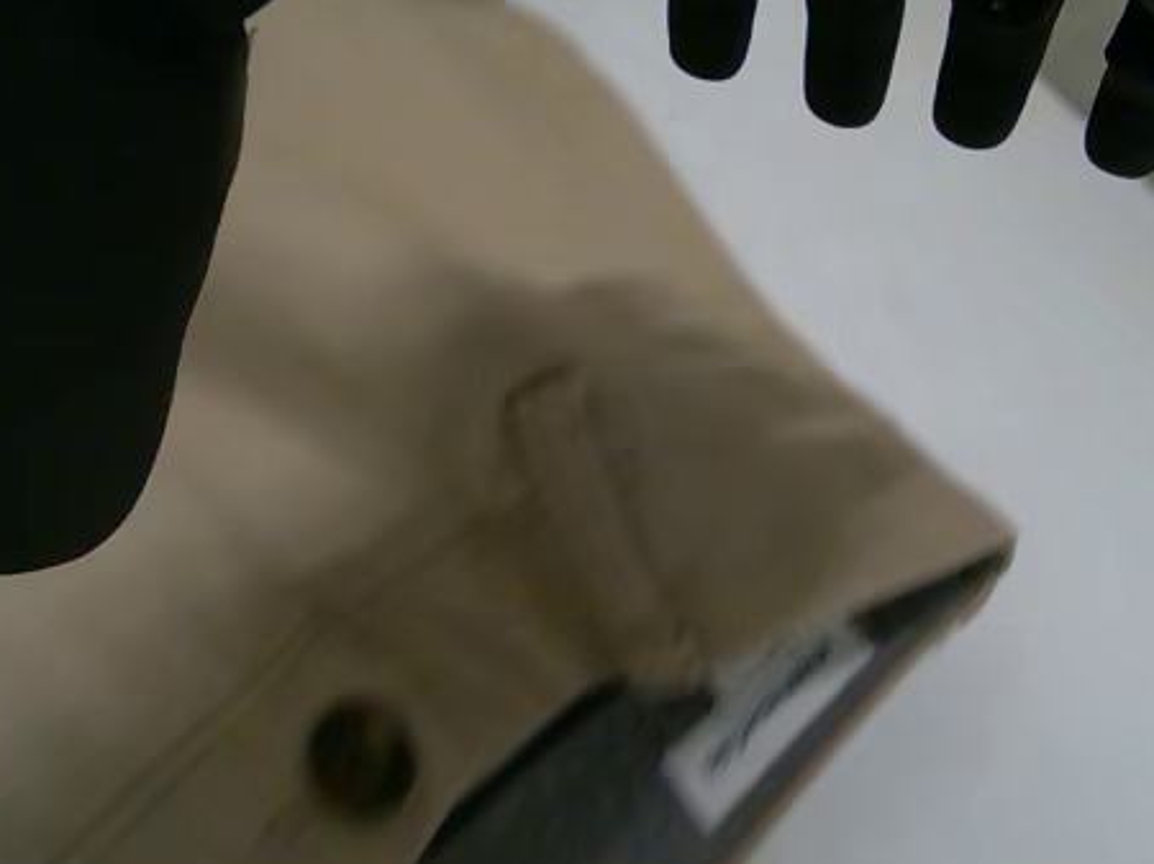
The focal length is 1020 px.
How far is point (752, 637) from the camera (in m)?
0.19
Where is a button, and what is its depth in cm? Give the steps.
Position in the image: (365, 755)
Edges: (306, 760), (416, 760)
Size in pixels = 416 - 306 = 110 px
Actual size: about 1.8 cm
Distance from the camera = focal length * actual size / size in pixels = 1020 * 1.8 / 110 = 16.7 cm
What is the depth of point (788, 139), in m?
0.40
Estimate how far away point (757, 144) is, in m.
0.38
